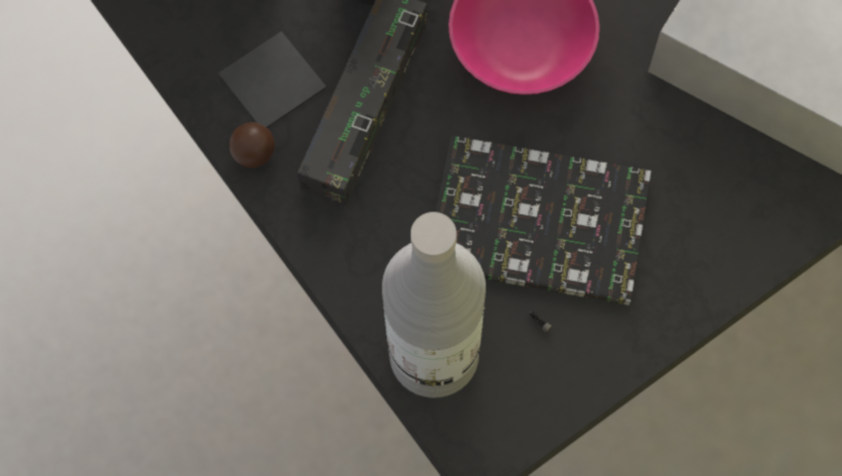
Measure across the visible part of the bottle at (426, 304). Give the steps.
Physical span ≈ 7.3 cm
Edges: (383, 304), (484, 304)
Span in pixels = 484 − 383 = 101 px
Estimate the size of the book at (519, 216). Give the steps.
Physical span ≈ 17.8 cm
Edges: (438, 202), (639, 237)
Span in pixels = √((639 − 438)² + (237 − 202)²) = 204 px
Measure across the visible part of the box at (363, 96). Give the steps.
Physical span ≈ 5.0 cm
Edges: (337, 85), (389, 107)
Span in pixels = √((389 − 337)² + (107 − 85)²) = 56 px
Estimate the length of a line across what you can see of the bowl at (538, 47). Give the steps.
Physical span ≈ 12.7 cm
Edges: (453, 47), (595, 47)
Span in pixels = 595 − 453 = 142 px
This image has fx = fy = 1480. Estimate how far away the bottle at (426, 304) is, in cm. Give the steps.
Depth = focal length × physical span / span in pixels = 1480 × 7.3 / 101 = 107.0 cm
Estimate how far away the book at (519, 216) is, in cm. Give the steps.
Depth = focal length × physical span / span in pixels = 1480 × 17.8 / 204 = 129.1 cm
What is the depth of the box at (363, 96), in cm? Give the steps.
Depth = focal length × physical span / span in pixels = 1480 × 5.0 / 56 = 132.1 cm
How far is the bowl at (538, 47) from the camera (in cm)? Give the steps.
Depth = focal length × physical span / span in pixels = 1480 × 12.7 / 142 = 132.4 cm
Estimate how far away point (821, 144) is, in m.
1.29
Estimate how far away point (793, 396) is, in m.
1.86
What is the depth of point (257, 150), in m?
1.29
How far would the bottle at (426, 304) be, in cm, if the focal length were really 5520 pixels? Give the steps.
Depth = focal length × physical span / span in pixels = 5520 × 7.3 / 101 = 399.0 cm
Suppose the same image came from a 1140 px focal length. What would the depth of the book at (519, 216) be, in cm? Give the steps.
Depth = focal length × physical span / span in pixels = 1140 × 17.8 / 204 = 99.5 cm
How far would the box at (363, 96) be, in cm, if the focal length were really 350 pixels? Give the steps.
Depth = focal length × physical span / span in pixels = 350 × 5.0 / 56 = 31.2 cm
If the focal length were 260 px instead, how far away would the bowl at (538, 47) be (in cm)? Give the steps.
Depth = focal length × physical span / span in pixels = 260 × 12.7 / 142 = 23.3 cm
